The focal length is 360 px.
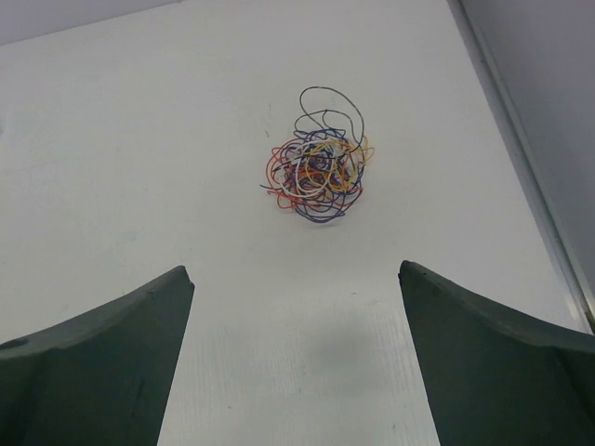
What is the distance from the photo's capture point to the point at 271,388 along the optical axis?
0.414 meters

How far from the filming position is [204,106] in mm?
553

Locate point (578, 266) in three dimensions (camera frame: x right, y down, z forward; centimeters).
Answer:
(32.2, 4.1, 41.5)

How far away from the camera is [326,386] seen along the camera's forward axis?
1.344ft

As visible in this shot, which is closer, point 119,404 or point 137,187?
point 119,404

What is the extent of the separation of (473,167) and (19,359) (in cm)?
51.8

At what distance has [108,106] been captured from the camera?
569mm

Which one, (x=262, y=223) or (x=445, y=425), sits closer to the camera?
(x=445, y=425)

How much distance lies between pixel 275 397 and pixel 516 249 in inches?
13.12

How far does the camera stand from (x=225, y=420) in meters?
0.408

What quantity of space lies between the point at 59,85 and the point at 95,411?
66.9 cm

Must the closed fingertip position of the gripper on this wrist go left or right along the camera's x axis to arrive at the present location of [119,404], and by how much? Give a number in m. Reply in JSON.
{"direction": "left", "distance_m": 0.042}

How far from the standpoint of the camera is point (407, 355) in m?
0.411

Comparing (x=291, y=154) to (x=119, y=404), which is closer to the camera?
(x=119, y=404)

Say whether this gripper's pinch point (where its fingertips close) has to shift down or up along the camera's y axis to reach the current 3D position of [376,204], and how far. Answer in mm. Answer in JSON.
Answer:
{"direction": "up", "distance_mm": 50}

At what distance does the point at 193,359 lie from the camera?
0.433 metres

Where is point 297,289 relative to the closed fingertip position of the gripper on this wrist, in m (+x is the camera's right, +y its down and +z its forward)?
(0.005, 0.055, 0.300)

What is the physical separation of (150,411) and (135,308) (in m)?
0.034

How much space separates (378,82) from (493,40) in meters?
0.159

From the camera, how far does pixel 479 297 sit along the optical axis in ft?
0.346

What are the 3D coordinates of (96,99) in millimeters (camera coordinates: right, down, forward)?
(-311, -203, 576)

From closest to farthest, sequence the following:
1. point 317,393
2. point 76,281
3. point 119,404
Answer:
1. point 119,404
2. point 317,393
3. point 76,281

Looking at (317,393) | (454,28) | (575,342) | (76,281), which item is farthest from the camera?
(454,28)

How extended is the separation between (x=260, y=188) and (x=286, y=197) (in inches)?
1.57

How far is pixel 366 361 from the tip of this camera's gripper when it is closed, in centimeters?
30.6

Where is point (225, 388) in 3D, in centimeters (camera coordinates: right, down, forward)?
(-7.9, 18.1, 41.9)

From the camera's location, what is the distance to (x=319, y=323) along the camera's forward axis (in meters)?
0.433
